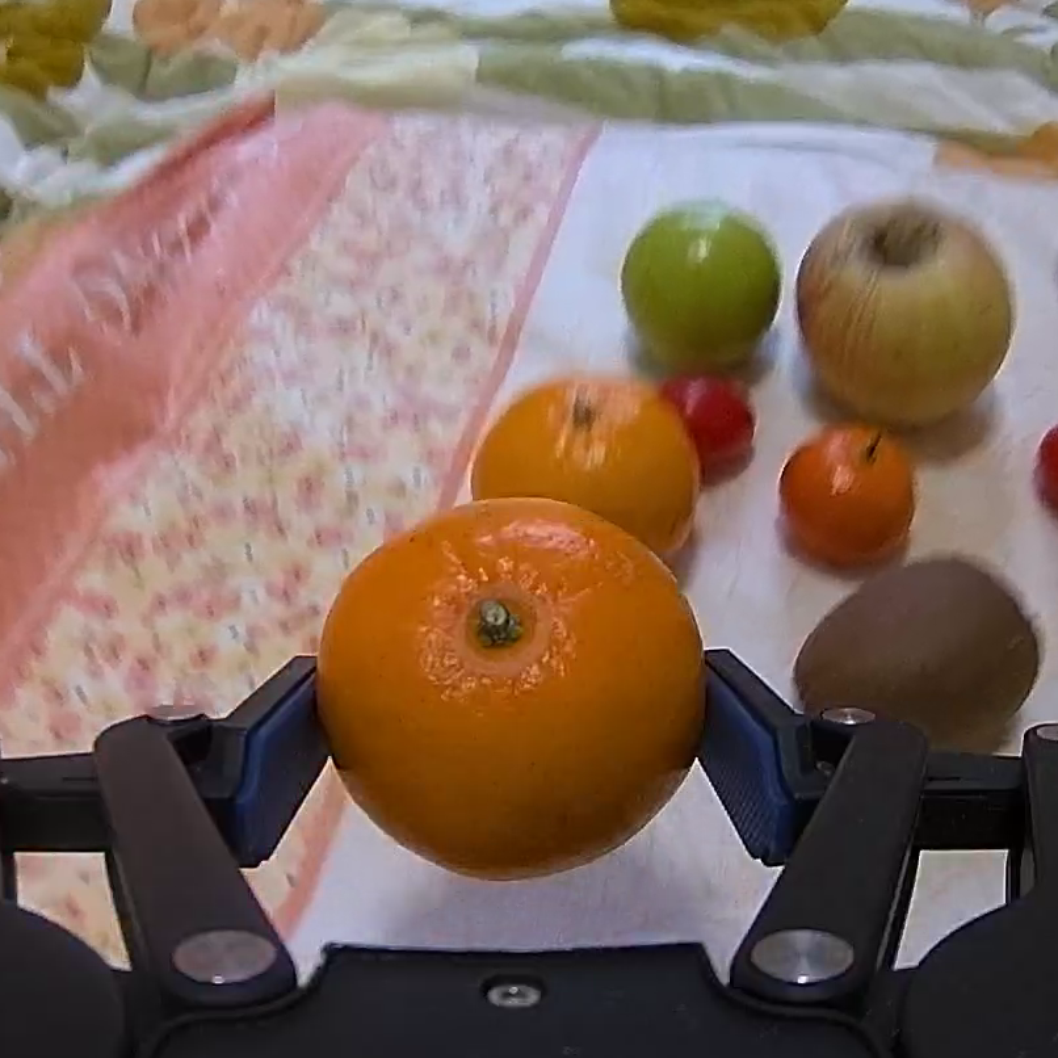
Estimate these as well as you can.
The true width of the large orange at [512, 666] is 55 millimetres.
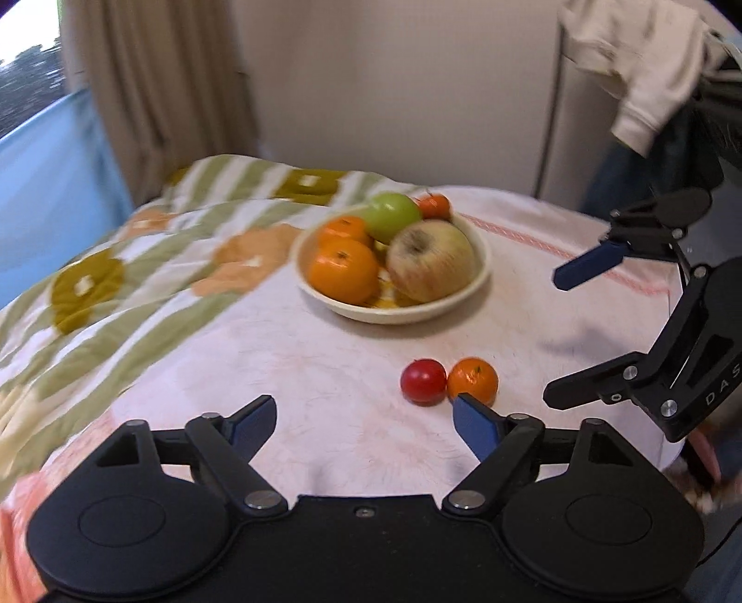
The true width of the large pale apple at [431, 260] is 73 millimetres.
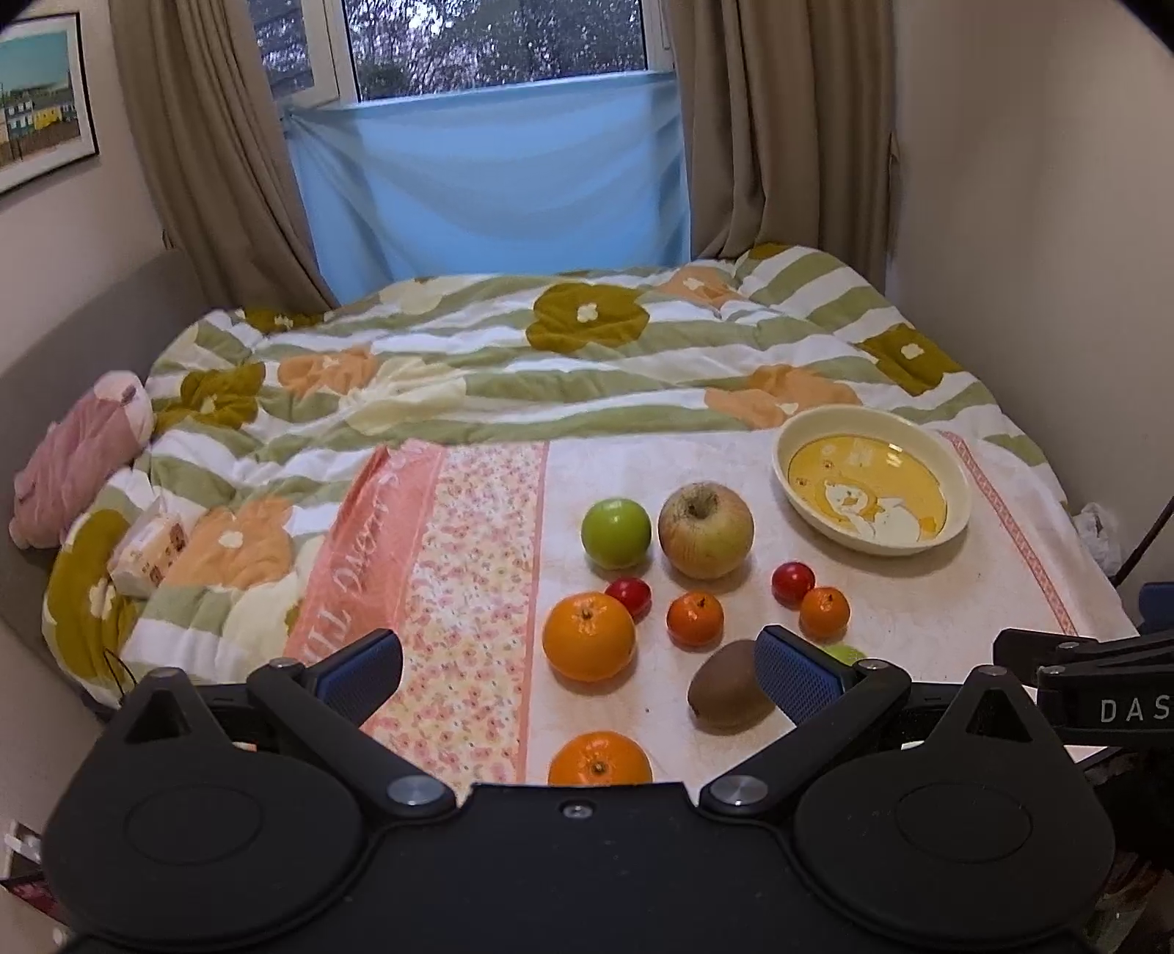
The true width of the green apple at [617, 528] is 54 millimetres.
